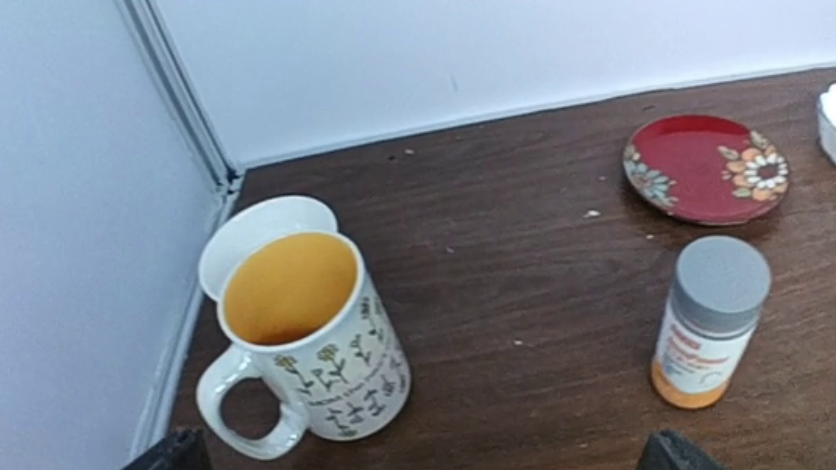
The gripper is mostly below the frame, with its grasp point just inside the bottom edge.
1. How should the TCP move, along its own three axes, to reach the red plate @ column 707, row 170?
257mm to the right; 71mm down; 343mm forward.
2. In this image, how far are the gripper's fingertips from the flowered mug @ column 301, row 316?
Roughly 260mm.
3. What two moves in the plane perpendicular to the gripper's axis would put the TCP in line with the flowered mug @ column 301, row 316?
83mm to the left; 126mm down.
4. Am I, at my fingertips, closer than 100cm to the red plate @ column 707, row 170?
Yes.
